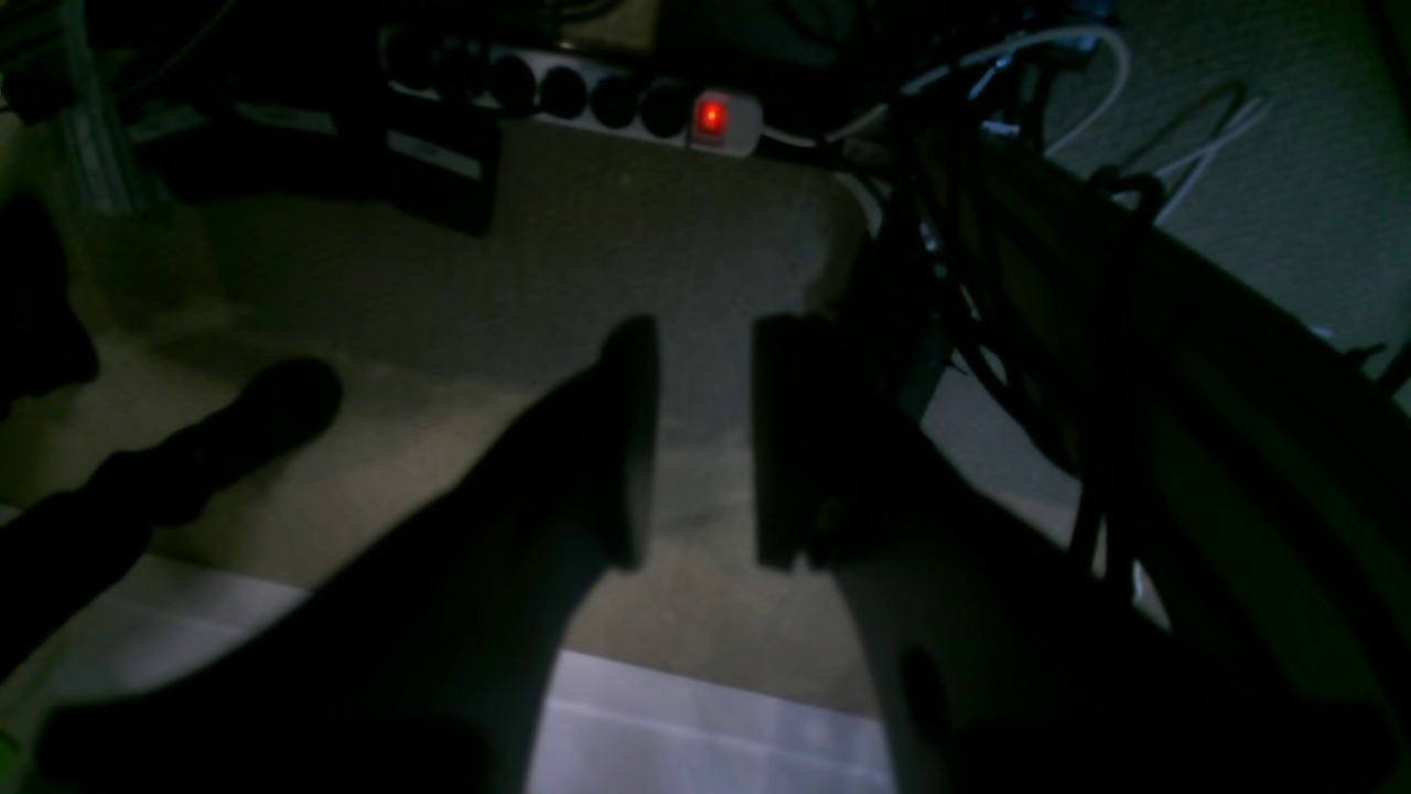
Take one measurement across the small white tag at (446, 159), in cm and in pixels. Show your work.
Actual size ≈ 8.4 cm
Edge pixels: (388, 139), (481, 171)
Size in the image = sqrt((481 - 388)^2 + (171 - 139)^2) = 98 px
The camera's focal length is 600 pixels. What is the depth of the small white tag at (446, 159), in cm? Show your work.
Depth = focal length * actual size / size in the image = 600 * 8.4 / 98 = 51.4 cm
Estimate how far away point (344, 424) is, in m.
0.76
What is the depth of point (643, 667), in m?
1.01
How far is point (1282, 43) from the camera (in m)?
0.45
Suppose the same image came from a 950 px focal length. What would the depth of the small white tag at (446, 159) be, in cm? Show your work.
Depth = focal length * actual size / size in the image = 950 * 8.4 / 98 = 81.4 cm
